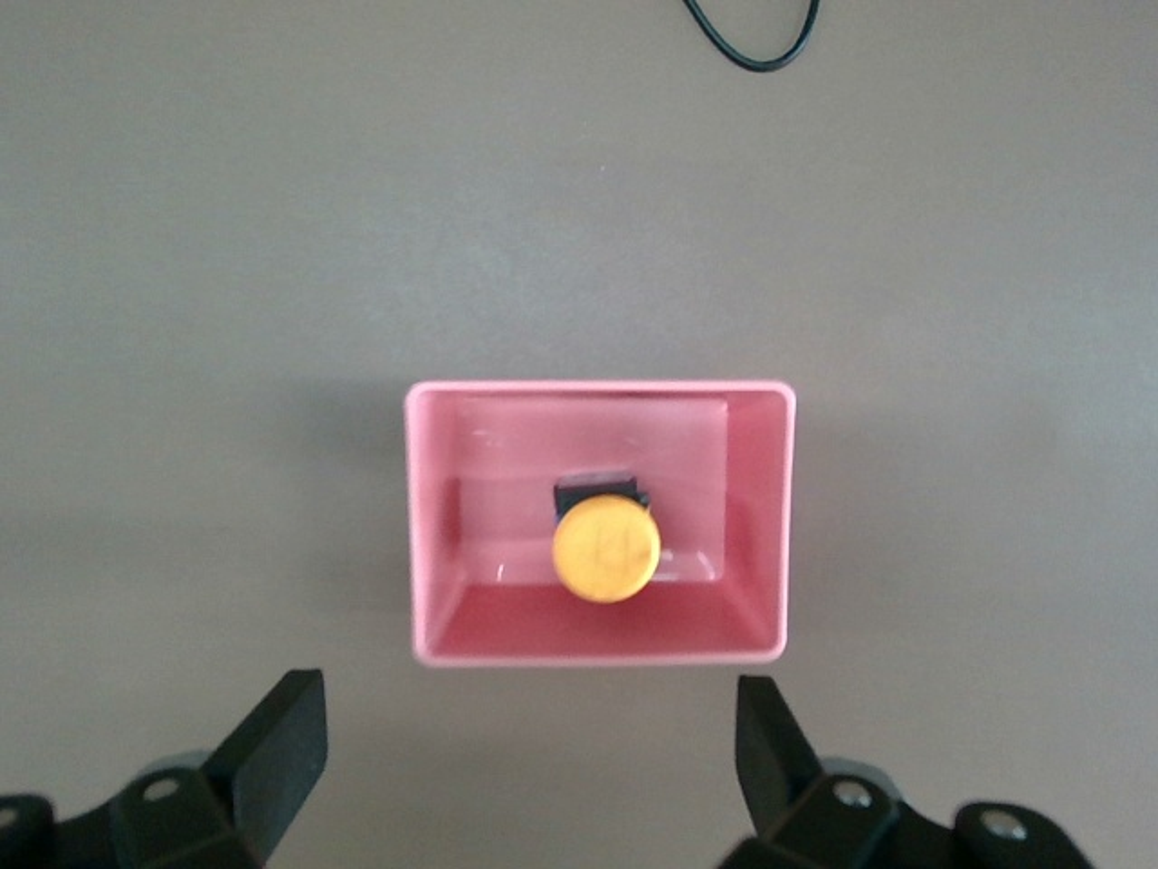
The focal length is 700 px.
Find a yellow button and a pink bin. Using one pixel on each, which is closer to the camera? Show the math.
Yellow button: pixel (605, 551), depth: about 25.7 cm
Pink bin: pixel (706, 444), depth: about 33.5 cm
Comparison: 25.7 < 33.5
Closer: yellow button
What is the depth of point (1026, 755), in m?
0.36
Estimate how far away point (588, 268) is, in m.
0.32
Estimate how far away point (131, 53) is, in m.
0.31
